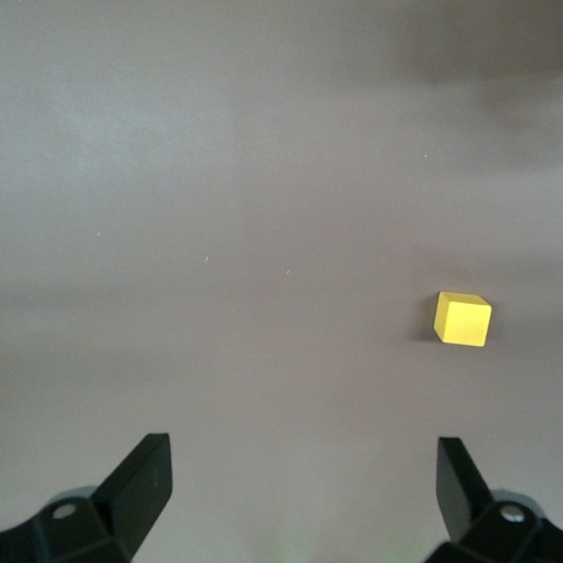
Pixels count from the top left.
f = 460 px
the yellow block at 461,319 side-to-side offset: right by 0.153 m
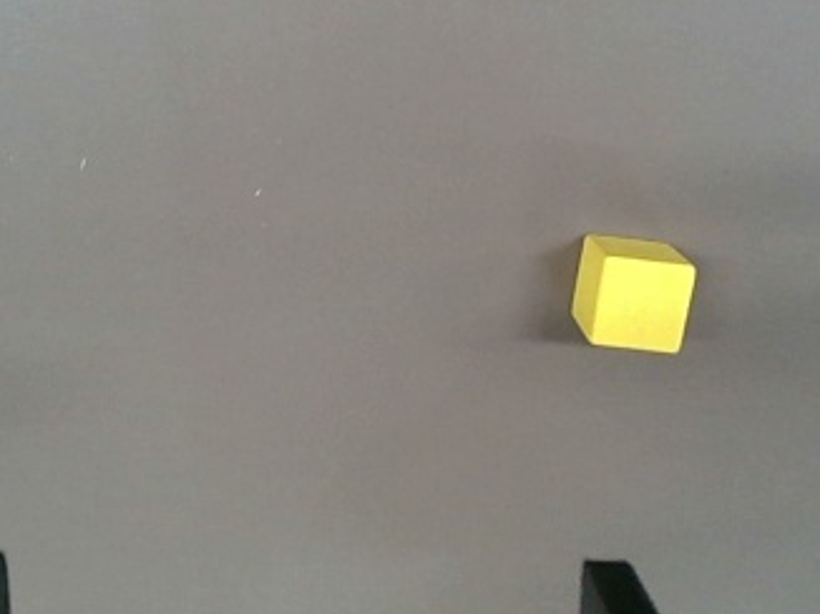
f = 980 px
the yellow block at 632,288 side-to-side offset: right by 0.153 m
